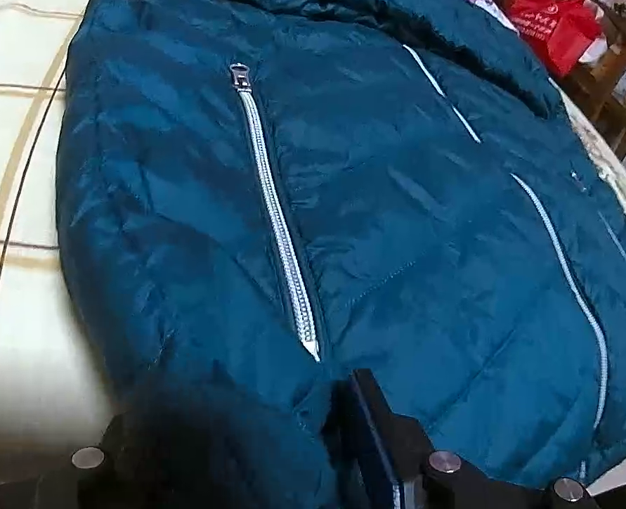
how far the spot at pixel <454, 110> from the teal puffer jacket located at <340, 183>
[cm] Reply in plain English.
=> The Euclidean distance from the spot at pixel <454, 110> to the teal puffer jacket located at <340, 183> measures 17.2 cm.
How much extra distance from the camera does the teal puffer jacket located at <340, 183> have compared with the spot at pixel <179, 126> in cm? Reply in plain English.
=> The teal puffer jacket located at <340, 183> is farther from the camera than the spot at pixel <179, 126> by 3.3 cm.
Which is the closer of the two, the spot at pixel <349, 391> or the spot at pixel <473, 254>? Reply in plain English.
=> Between the spot at pixel <349, 391> and the spot at pixel <473, 254>, the one closer to the camera is the spot at pixel <349, 391>.
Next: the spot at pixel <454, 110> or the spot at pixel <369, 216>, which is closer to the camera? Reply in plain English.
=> Of the spot at pixel <454, 110> and the spot at pixel <369, 216>, the lower depth value goes to the spot at pixel <369, 216>.
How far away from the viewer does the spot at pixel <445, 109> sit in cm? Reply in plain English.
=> The spot at pixel <445, 109> appears at a camera distance of 29.7 cm.
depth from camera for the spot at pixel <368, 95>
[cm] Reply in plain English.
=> Seen from the camera, the spot at pixel <368, 95> lies at a depth of 24.9 cm.
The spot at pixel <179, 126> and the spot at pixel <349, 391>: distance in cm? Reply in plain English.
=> The vector from the spot at pixel <179, 126> to the spot at pixel <349, 391> has a length of 11.3 cm.
